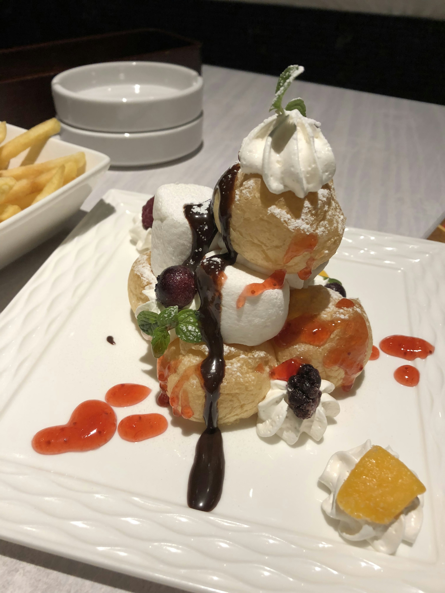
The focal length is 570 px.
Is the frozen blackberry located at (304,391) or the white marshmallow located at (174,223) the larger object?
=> Looks like the white marshmallow.
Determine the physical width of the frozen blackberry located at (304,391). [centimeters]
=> Around 1.4 cm across.
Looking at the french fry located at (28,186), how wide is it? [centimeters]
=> Best guess: 0.8 cm.
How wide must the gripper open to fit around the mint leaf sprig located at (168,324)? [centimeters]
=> About 2.5 cm, judging by the image.
